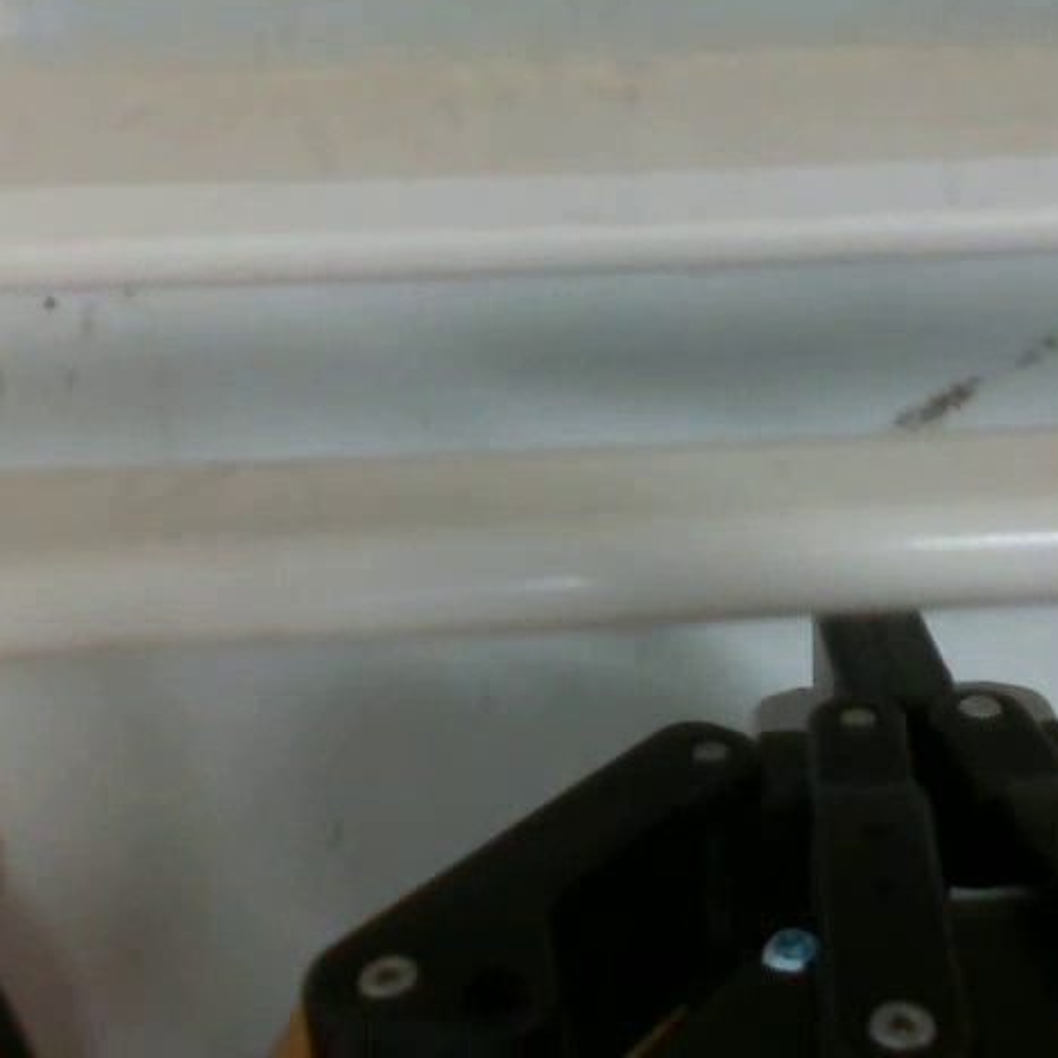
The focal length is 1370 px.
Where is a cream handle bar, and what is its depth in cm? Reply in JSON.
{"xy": [610, 565], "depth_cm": 13.4}
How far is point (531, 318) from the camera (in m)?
0.28
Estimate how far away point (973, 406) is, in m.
0.27
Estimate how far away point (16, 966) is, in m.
0.25
